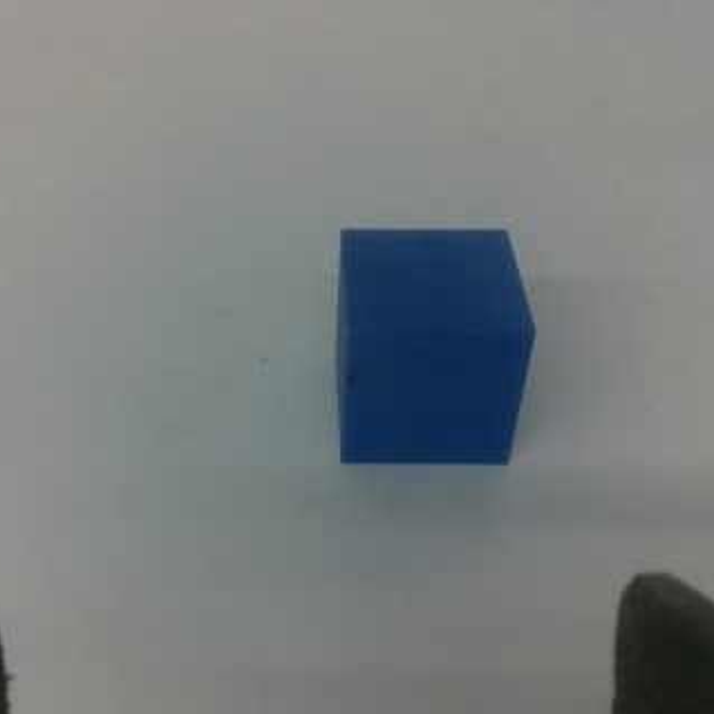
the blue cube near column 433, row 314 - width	4.9 centimetres
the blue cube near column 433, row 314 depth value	26.0 centimetres
